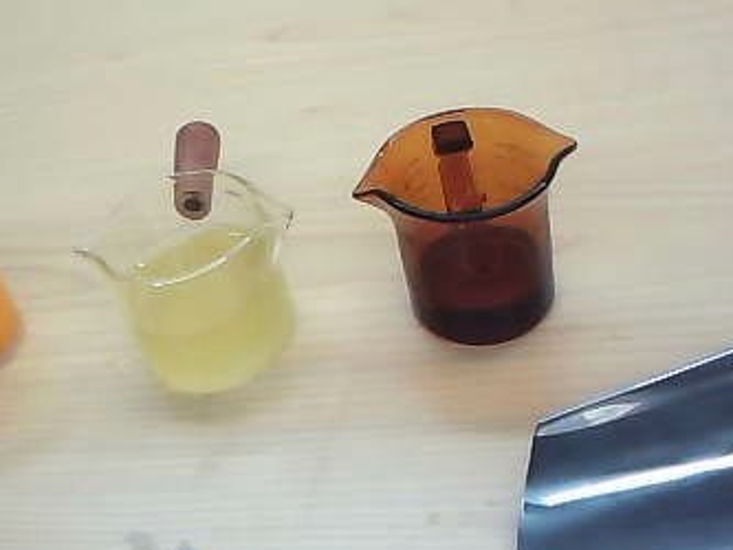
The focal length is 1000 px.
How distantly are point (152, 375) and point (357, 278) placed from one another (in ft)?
0.279

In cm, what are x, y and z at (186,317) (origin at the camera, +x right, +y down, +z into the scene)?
(-6.0, 1.5, 33.3)

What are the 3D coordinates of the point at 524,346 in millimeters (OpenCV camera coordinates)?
(52, 23, 345)

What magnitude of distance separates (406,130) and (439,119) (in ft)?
0.050

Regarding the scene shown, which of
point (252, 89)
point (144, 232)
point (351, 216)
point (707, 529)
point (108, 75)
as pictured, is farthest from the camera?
point (108, 75)

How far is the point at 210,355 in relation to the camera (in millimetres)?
343

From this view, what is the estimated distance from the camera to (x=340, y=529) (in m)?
0.306

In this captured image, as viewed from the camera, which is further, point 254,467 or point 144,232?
point 144,232

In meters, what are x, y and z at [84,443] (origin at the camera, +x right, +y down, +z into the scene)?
(-0.098, 0.059, 0.346)

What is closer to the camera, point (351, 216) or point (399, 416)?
point (399, 416)

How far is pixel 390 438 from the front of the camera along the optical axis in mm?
327

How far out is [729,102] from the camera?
1.386 ft

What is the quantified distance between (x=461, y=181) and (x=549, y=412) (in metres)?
0.086

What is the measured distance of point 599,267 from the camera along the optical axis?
1.202ft

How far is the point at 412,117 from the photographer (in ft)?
1.488

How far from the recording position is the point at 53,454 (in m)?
0.345

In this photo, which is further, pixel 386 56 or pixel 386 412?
pixel 386 56

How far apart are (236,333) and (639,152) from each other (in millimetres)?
179

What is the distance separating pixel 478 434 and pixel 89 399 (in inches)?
5.53

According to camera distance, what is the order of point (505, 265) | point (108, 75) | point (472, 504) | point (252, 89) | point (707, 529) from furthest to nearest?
point (108, 75)
point (252, 89)
point (505, 265)
point (472, 504)
point (707, 529)

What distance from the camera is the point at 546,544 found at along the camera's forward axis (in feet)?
0.934

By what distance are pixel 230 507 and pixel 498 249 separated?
4.58 inches

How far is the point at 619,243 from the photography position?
0.374m
